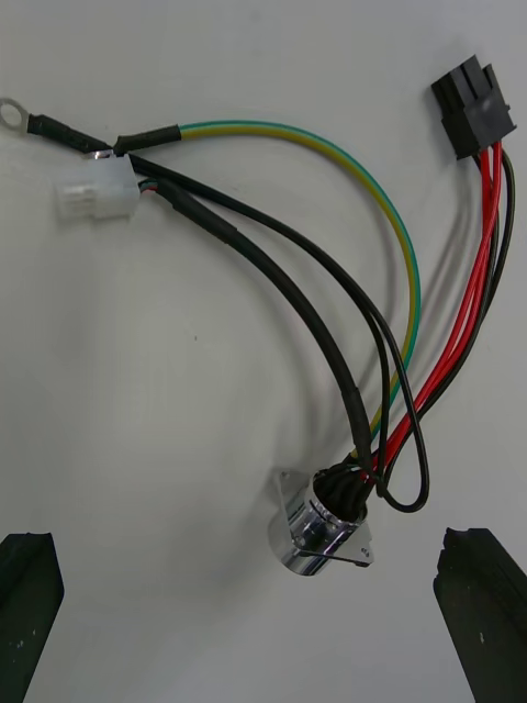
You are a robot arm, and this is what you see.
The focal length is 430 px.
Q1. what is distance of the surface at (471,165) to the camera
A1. It's about 0.131 m away.

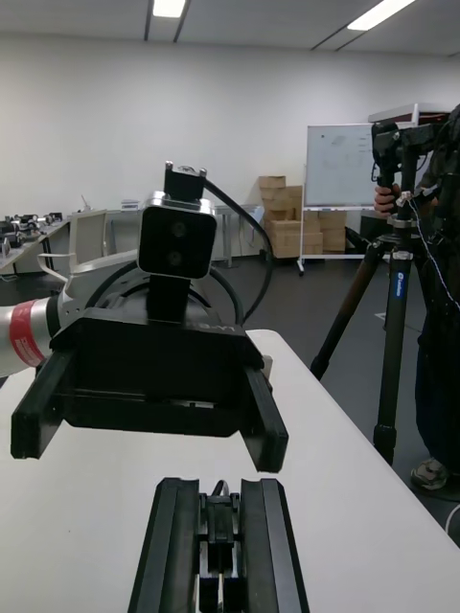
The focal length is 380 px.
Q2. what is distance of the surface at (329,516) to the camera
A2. It's about 0.512 m away.

